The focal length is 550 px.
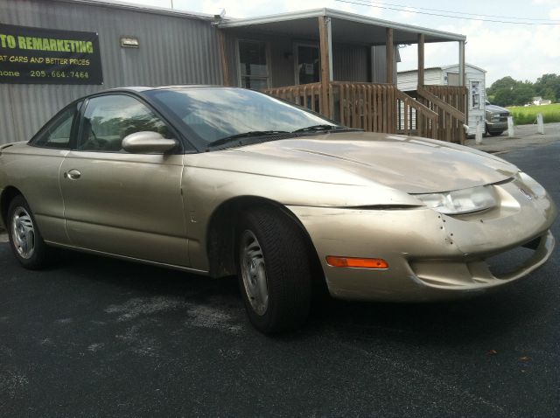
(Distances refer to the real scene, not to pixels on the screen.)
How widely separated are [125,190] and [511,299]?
2.54m

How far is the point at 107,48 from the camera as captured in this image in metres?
9.63

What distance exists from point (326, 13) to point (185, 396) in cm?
894

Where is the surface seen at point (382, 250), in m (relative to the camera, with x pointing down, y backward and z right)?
(0.19, -2.55, 0.48)

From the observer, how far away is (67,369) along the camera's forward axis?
2816mm

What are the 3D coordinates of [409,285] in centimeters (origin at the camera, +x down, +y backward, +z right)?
(36, -256, 60)

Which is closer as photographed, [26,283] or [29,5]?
[26,283]

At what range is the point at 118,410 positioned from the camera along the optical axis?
2398 mm

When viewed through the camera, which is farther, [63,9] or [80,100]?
[63,9]

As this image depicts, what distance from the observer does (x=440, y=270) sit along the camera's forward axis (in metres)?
2.54

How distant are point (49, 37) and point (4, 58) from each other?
31.9 inches

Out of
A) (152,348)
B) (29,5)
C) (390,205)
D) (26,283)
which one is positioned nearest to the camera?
(390,205)

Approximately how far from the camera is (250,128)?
3.64m

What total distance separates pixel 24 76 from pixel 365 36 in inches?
350

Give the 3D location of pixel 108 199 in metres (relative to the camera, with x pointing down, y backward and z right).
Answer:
(-0.06, -3.81, -1.20)

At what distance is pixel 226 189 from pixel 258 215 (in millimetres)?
262

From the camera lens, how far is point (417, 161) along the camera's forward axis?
9.71 feet

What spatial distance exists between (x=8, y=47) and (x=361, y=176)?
760 centimetres

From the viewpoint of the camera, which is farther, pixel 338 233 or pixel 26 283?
pixel 26 283

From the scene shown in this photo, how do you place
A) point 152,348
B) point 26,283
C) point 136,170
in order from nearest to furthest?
point 152,348
point 136,170
point 26,283

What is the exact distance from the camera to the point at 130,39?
9969 mm

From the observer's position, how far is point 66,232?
4.26 metres

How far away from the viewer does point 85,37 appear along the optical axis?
927 cm
